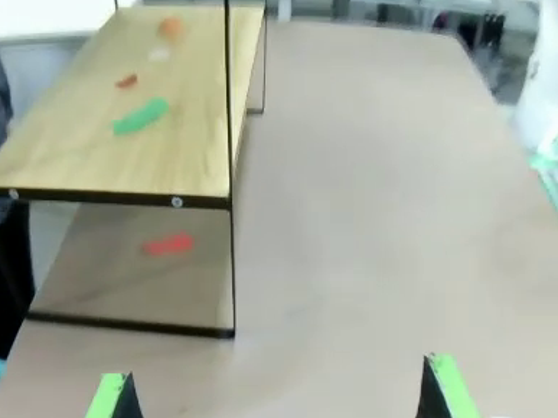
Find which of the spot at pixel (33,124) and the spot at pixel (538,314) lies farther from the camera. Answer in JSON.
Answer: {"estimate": "spot at pixel (538,314)"}
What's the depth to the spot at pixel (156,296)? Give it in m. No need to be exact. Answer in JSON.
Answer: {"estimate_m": 0.49}
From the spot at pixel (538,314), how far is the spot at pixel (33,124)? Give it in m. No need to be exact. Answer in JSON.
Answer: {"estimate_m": 0.52}
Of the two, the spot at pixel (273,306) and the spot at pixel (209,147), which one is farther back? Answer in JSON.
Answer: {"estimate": "spot at pixel (273,306)"}
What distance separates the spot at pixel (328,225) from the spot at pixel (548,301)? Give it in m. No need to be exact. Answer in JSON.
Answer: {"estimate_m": 0.26}
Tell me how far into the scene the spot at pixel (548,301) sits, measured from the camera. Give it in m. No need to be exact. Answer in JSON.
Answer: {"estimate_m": 0.50}
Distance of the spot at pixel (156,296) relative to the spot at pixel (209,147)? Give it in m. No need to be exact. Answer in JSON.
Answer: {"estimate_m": 0.17}
